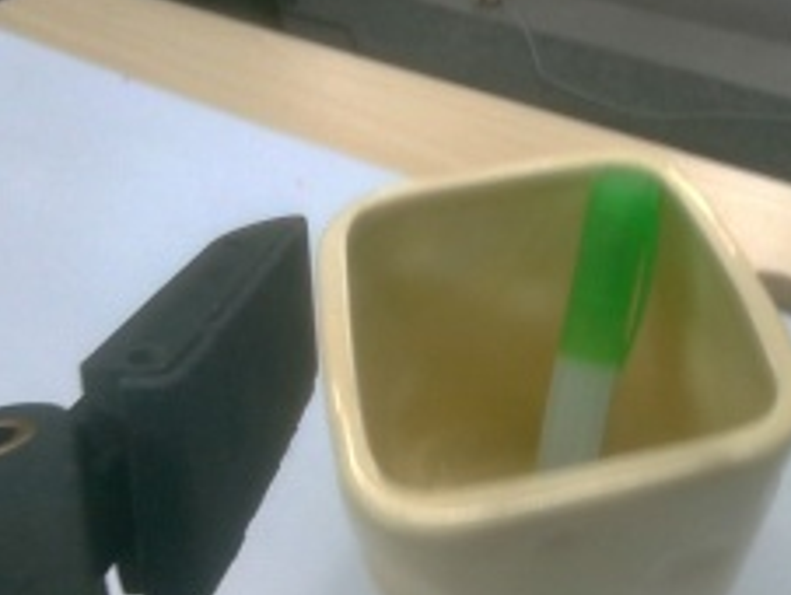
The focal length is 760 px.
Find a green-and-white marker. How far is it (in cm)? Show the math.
Pixel: (607, 316)
Endpoints: (564, 313), (639, 328)
Span in pixels = √((639 − 564)² + (328 − 313)²) = 76 px
True span ≈ 1.7 cm
Distance = focal length × true span ÷ span in pixels = 760 × 1.7 ÷ 76 = 17.0 cm
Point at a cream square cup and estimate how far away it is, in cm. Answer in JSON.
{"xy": [565, 488], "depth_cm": 11.9}
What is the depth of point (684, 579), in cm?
15.2
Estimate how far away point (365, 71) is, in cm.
45.3
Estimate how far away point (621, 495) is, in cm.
11.9
